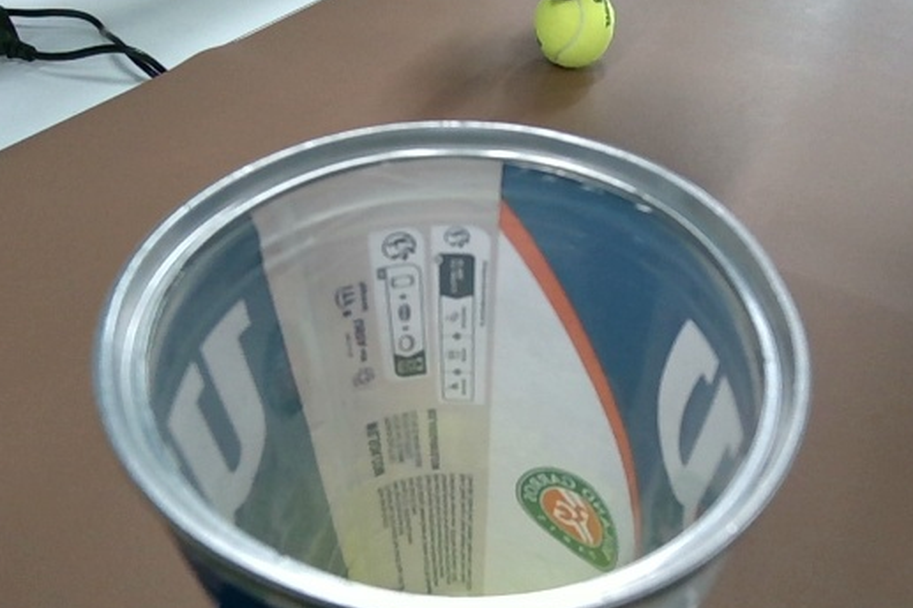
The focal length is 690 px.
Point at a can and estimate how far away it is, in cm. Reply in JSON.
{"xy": [451, 387], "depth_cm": 17.1}
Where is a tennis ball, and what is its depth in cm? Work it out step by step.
Pixel: (576, 25)
Edge pixels: (541, 45), (610, 6)
Span in pixels = √((610 − 541)² + (45 − 6)²) = 79 px
Real span ≈ 6.3 cm
Depth = focal length × real span ÷ span in pixels = 690 × 6.3 ÷ 79 = 55.0 cm
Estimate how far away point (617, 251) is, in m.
0.14
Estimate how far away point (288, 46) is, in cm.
58.3
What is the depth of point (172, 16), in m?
0.66
